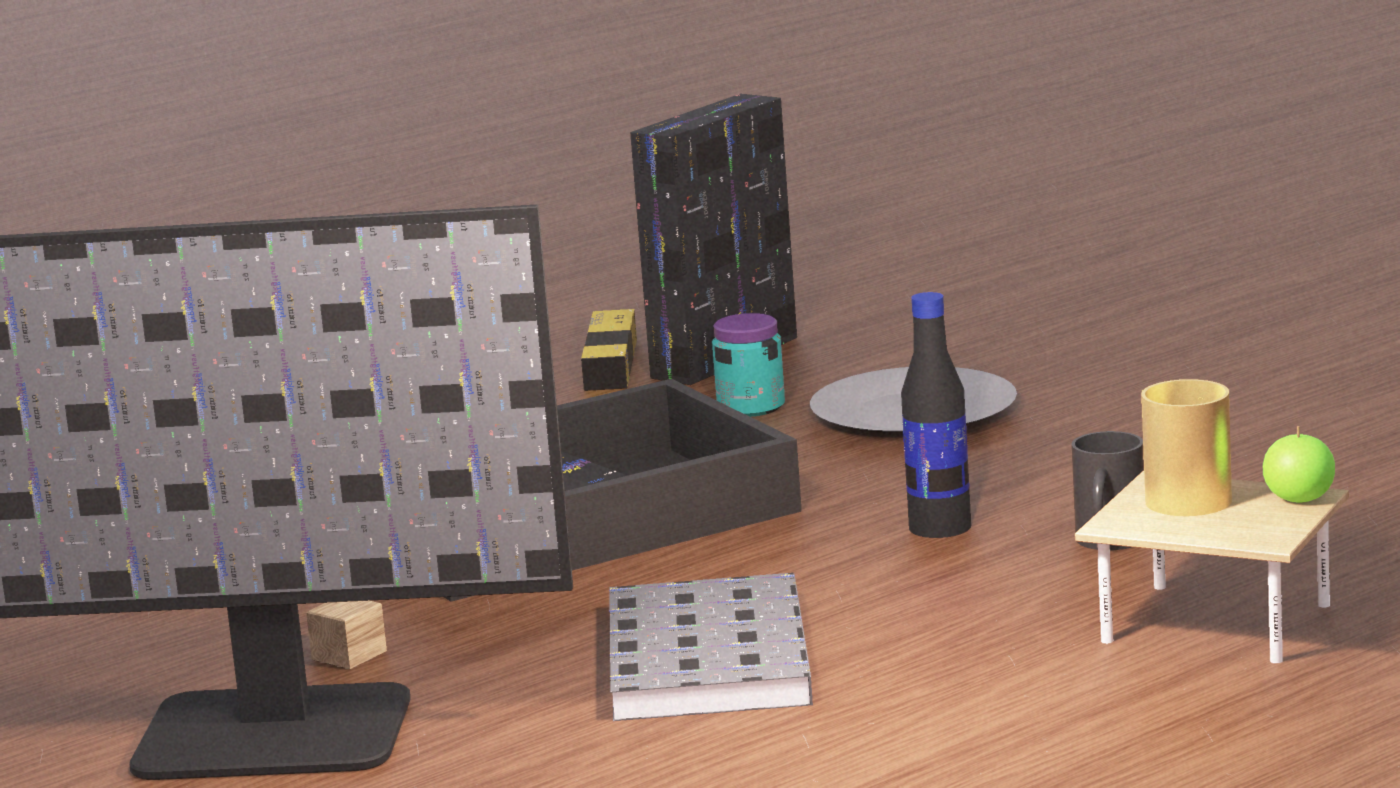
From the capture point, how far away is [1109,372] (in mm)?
3628

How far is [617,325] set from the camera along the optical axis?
3.807m

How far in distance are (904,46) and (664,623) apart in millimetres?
2541

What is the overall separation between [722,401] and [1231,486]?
80.8 centimetres

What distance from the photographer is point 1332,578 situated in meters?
3.000

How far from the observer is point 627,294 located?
13.348 ft

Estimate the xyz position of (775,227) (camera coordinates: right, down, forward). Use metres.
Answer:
(0.086, -0.189, 3.778)

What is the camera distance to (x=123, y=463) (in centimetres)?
276.4

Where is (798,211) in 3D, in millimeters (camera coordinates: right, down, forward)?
(130, -241, 4390)

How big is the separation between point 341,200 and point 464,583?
1.927 meters

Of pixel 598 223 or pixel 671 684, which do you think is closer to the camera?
pixel 671 684

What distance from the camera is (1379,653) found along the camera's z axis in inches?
111.33

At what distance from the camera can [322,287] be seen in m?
2.707

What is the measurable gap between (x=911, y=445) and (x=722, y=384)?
45.2 cm

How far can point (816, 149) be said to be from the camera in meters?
4.714

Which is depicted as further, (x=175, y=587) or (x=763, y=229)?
(x=763, y=229)

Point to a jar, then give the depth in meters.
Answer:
(748, 363), 3.549 meters
